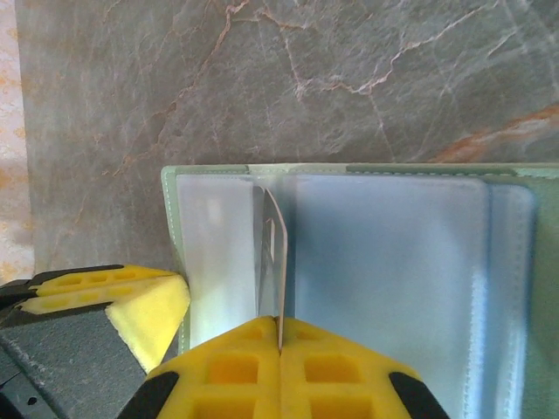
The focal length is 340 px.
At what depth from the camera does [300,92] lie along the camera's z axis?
0.116 metres

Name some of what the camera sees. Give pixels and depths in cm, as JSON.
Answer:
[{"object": "card holder", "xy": [384, 262], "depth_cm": 9.0}]

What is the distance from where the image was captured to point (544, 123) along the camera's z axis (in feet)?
0.231

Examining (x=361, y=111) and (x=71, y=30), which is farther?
(x=71, y=30)

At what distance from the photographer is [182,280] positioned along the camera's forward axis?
0.160 m

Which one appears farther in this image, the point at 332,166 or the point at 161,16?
the point at 161,16

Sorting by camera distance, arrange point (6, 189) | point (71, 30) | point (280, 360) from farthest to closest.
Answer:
1. point (6, 189)
2. point (71, 30)
3. point (280, 360)

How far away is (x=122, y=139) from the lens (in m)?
0.224

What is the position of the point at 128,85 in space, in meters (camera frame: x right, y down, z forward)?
(-0.096, -0.075, 0.211)

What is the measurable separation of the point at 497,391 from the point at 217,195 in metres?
0.109

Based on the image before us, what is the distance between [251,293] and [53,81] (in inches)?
13.12

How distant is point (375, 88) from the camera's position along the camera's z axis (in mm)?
97

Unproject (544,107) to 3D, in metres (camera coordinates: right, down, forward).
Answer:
(0.054, -0.021, 0.070)

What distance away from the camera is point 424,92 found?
0.087m

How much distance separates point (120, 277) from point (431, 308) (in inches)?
5.56

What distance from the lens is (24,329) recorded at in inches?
4.66

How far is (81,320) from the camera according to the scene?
12.5 cm

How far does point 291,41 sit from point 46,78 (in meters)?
0.350
